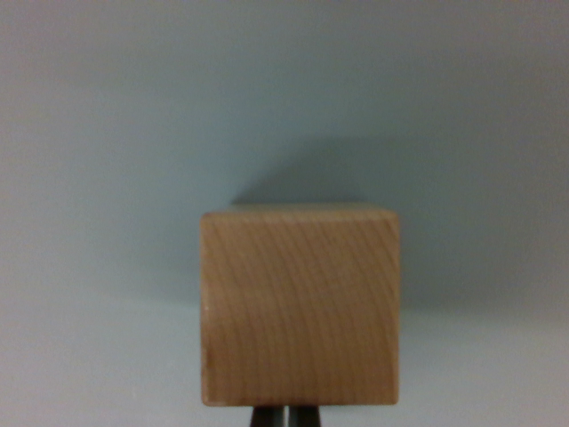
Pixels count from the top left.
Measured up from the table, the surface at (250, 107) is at 0.0 inches.
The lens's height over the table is 6.3 inches.
